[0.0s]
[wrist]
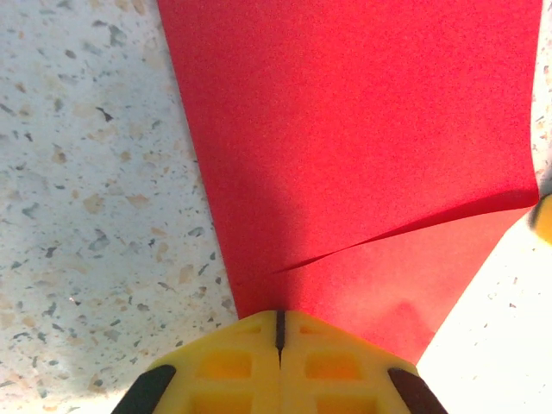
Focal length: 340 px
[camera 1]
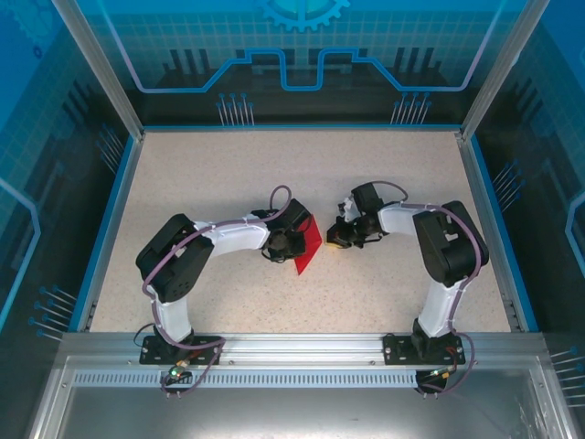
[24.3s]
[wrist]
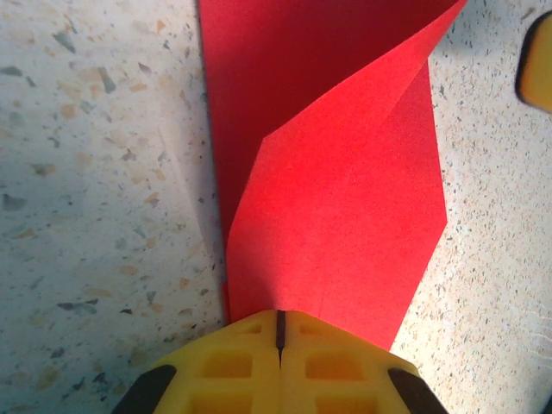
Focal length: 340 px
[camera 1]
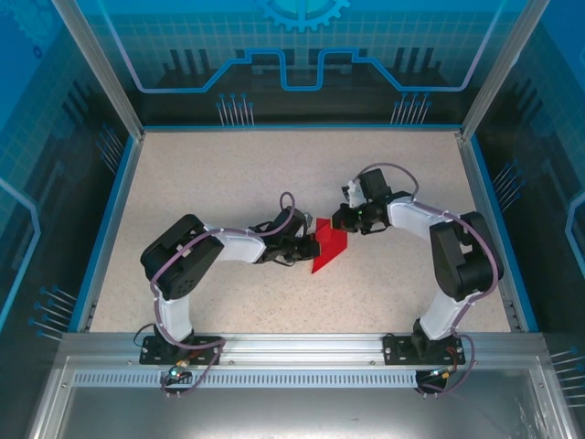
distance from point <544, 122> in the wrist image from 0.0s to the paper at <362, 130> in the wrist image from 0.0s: 6.1 cm
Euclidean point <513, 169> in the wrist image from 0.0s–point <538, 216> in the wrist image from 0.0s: 2.1 cm
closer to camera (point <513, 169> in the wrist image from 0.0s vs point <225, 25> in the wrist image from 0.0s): Point <225, 25> in the wrist image from 0.0s
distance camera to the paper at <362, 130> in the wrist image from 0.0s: 8.4 cm
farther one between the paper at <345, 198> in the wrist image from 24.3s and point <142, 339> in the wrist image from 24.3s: The paper at <345, 198> in the wrist image from 24.3s
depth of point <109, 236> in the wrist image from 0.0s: 7.5 cm
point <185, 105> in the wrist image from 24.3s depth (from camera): 7.4 cm
